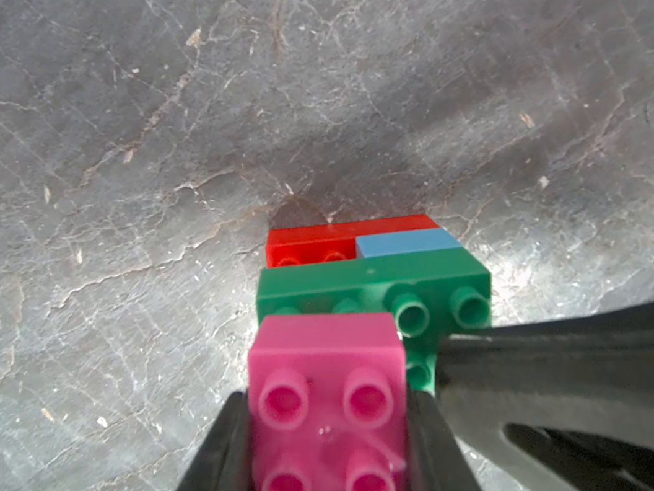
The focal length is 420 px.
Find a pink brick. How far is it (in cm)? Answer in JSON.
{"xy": [325, 361], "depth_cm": 8.1}
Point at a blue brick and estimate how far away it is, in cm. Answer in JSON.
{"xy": [424, 240], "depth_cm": 13.3}
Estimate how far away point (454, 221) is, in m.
0.167
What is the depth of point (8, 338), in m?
0.161
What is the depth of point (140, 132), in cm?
15.2
